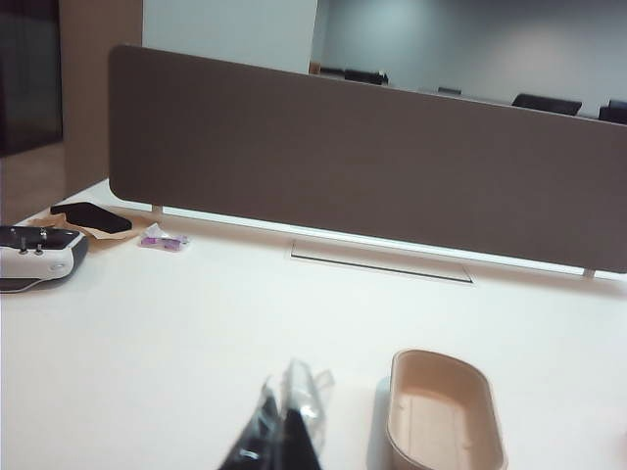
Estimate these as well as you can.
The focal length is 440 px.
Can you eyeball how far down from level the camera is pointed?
20°
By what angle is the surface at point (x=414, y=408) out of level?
3°
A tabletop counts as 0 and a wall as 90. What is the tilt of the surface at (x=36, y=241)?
6°
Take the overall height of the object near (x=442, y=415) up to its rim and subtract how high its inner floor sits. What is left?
4.8 centimetres
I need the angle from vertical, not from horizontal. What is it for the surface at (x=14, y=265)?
1°
